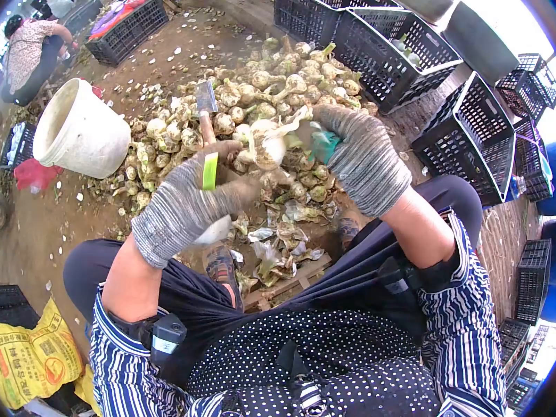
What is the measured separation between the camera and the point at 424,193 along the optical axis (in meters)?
0.267

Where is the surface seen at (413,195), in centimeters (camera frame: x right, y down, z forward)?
(12.9, -1.2, 17.3)

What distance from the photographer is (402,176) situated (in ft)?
0.526

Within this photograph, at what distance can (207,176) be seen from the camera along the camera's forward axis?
180mm

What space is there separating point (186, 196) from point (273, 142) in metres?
0.095

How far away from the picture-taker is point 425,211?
0.168m

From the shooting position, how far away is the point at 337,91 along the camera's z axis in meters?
0.487

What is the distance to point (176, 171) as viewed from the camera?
18.5 cm

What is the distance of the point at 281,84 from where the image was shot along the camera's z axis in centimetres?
50.5

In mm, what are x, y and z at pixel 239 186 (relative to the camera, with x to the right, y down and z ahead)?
(-34, -19, 186)

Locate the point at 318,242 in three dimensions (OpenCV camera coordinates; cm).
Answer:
(12.6, 10.5, 64.7)

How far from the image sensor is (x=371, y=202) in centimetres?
17.2

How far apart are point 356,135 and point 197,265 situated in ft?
1.957

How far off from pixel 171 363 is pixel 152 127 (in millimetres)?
561

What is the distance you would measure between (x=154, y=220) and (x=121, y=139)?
0.636 metres

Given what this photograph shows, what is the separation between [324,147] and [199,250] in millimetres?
544

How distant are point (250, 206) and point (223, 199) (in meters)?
0.460

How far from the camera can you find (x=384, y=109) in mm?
567
